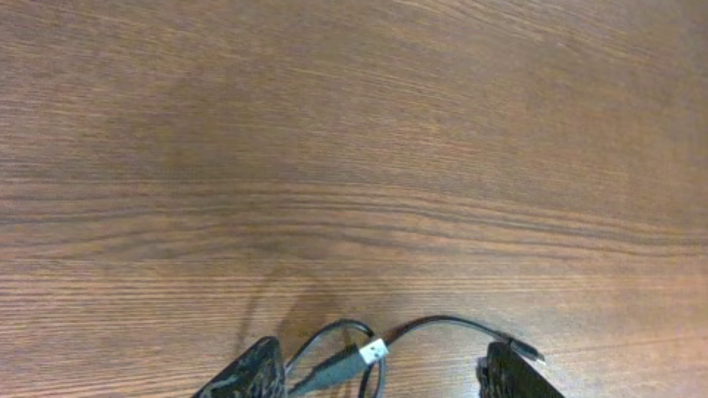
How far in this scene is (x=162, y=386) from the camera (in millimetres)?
233

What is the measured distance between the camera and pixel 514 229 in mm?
331

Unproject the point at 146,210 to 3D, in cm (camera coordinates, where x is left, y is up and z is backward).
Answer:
(9.9, -0.5, -23.9)

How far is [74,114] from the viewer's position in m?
0.232

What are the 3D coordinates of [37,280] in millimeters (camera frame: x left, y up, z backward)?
(137, -36, -218)

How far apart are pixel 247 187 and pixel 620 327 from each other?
308mm

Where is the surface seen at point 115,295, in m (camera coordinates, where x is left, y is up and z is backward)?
(0.109, -0.045, -0.230)

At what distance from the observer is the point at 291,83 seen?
10.92 inches

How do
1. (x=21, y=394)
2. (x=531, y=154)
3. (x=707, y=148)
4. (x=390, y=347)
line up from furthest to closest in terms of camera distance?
(x=707, y=148), (x=531, y=154), (x=390, y=347), (x=21, y=394)

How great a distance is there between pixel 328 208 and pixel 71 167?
126 millimetres

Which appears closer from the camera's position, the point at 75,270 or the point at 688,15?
the point at 75,270

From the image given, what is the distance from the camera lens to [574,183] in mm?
362

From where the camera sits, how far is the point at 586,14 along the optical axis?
0.393 meters

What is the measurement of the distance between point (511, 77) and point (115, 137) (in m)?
0.263

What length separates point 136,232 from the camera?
0.236 metres

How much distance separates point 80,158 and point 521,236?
269 millimetres

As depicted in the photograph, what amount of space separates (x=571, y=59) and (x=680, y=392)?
0.299 metres

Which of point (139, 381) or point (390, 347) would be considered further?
point (390, 347)

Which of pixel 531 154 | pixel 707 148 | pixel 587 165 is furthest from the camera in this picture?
pixel 707 148

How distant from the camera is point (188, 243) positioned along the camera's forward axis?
9.63 inches

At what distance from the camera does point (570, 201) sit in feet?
1.173

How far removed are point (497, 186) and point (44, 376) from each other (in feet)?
0.895

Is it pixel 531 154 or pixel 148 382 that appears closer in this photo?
pixel 148 382
